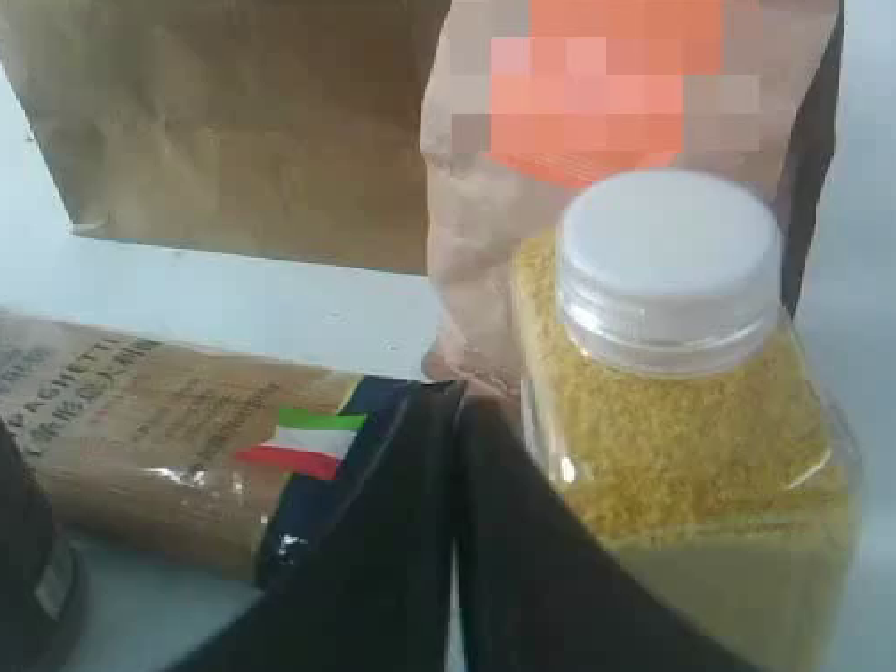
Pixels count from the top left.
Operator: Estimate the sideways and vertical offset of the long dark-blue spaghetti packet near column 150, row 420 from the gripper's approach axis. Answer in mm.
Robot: left 116 mm, then down 118 mm
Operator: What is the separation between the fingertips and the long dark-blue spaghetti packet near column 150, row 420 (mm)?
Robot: approx. 260 mm
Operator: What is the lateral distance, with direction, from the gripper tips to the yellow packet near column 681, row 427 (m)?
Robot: right 0.042 m
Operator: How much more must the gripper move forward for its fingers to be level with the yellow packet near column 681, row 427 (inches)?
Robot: approx. 1.4 in
